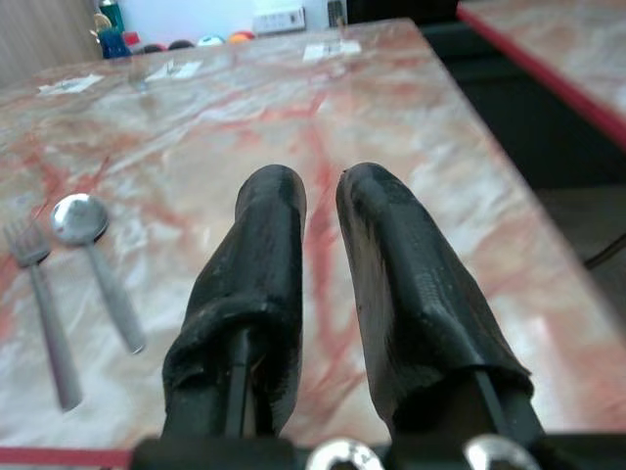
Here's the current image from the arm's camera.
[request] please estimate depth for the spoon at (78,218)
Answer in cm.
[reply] That's 32.9 cm.
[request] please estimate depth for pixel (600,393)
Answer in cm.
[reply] That's 17.0 cm.
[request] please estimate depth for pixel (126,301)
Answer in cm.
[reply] That's 24.8 cm.
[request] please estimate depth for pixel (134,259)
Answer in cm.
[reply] That's 28.4 cm.
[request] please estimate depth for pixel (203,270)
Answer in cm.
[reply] That's 7.3 cm.
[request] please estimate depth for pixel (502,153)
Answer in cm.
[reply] That's 35.8 cm.
